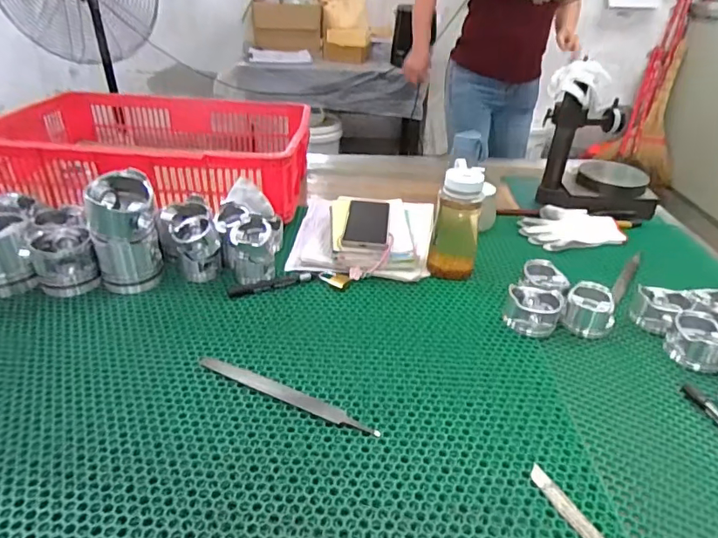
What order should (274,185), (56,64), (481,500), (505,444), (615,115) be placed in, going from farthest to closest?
(56,64) > (615,115) > (274,185) > (505,444) > (481,500)

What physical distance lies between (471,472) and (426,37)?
4.744ft

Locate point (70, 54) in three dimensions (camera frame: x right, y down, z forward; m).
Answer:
(-1.046, -0.778, 1.748)

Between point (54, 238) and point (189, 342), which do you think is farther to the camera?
point (54, 238)

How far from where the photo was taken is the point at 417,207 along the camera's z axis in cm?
96.5

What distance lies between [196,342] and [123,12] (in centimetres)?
159.0

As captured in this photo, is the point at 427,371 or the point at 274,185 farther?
the point at 274,185

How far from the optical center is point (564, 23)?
1600mm

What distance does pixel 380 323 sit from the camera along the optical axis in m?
0.701

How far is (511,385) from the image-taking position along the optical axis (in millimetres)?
606

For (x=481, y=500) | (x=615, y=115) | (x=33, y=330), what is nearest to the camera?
(x=481, y=500)

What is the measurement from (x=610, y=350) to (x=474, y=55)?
1256 mm

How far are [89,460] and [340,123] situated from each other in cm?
212.7

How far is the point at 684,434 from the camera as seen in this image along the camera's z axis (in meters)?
0.558

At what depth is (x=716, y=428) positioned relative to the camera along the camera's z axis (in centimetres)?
56.5

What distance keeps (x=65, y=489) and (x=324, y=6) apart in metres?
2.403

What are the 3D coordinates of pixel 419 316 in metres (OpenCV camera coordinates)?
(0.090, 0.070, 0.724)

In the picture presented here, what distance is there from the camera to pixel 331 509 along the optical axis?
17.99 inches

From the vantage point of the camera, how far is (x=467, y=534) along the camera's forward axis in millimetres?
441

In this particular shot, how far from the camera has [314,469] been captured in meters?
0.493

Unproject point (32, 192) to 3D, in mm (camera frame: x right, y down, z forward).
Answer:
(-554, -131, 821)

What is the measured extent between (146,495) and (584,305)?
0.605 metres

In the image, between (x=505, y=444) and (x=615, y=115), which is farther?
(x=615, y=115)
